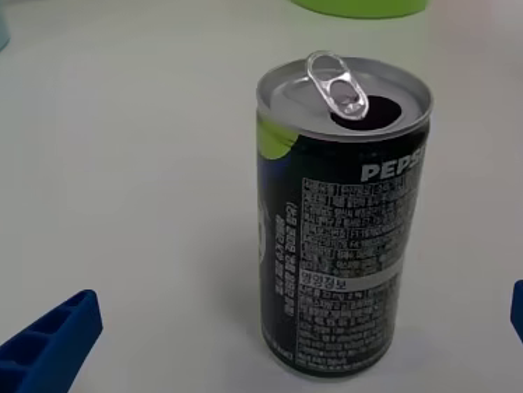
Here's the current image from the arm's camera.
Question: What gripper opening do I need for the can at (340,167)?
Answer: About 4.8cm.

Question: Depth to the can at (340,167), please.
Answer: It's roughly 14.9cm from the lens.

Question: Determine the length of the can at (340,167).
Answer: It comes to about 11.2cm.

